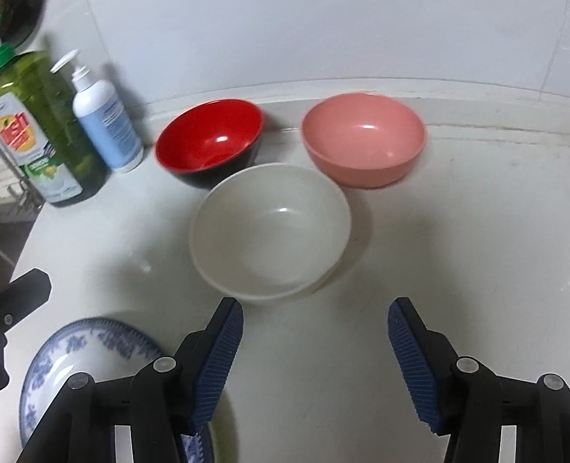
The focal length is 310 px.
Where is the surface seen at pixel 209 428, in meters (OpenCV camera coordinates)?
(-0.057, 0.140, 0.189)

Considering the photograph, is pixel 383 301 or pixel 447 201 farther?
pixel 447 201

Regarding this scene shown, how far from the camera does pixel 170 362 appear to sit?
0.08 metres

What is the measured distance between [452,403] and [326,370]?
0.556 ft

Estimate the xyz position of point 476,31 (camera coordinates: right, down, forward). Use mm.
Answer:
(212, -227, 253)

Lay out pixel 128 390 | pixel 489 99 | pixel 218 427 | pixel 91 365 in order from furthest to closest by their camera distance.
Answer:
pixel 489 99 → pixel 91 365 → pixel 218 427 → pixel 128 390

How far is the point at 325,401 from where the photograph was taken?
0.675ft

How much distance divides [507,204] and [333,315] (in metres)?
0.22

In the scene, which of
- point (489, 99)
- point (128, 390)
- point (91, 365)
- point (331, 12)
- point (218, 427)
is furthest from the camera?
point (489, 99)

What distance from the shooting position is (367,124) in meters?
0.33

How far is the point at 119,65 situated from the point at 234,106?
6.86 inches

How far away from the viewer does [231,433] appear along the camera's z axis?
0.656 ft

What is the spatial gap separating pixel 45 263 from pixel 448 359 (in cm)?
44.0

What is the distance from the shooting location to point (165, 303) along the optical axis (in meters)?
0.27

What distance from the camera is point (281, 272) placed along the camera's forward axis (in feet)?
0.89

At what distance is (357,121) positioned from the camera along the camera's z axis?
0.33m

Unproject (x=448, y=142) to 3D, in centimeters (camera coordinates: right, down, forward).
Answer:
(19.8, -10.8, 33.5)

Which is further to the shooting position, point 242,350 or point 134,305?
point 134,305

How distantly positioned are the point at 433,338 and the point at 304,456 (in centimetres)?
16.7

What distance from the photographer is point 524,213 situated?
26.3 cm

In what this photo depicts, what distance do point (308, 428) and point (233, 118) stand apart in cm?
31.5

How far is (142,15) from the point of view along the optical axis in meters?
0.27
